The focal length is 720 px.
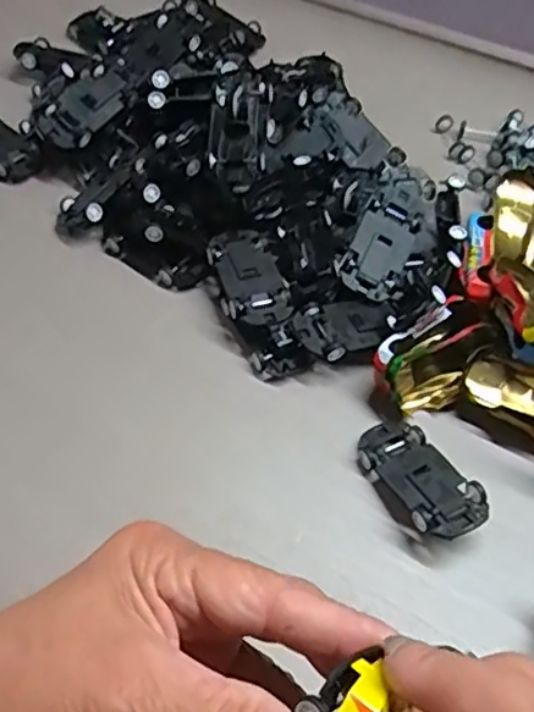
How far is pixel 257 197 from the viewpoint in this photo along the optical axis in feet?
1.25

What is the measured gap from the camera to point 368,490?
31.8 cm

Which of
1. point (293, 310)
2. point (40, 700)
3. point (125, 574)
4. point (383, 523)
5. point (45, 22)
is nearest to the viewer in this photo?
point (40, 700)

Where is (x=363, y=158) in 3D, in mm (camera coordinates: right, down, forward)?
(54, -111, 415)

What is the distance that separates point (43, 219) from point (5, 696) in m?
0.30

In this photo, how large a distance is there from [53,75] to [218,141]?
158mm

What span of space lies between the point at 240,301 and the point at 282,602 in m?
0.19

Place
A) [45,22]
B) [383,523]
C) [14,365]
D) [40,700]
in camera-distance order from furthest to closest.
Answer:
1. [45,22]
2. [14,365]
3. [383,523]
4. [40,700]

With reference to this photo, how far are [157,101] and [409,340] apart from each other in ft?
0.64

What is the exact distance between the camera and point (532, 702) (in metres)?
0.15

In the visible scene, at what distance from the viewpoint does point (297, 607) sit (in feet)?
0.62

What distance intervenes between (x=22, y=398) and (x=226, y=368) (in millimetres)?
135

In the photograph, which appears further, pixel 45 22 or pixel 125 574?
pixel 45 22

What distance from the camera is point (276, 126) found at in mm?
388

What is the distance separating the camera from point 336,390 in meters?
0.35

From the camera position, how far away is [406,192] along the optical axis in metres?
0.39

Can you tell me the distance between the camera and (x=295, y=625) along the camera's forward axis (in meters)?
0.19

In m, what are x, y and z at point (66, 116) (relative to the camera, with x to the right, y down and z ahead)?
(-0.113, -0.135, 0.412)

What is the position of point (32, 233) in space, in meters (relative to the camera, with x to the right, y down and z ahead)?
(-0.134, -0.069, 0.410)

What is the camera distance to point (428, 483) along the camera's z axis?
0.30 meters

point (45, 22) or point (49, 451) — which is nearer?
point (49, 451)

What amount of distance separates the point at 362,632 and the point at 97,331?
0.26 m

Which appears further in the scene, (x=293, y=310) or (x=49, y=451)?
(x=49, y=451)
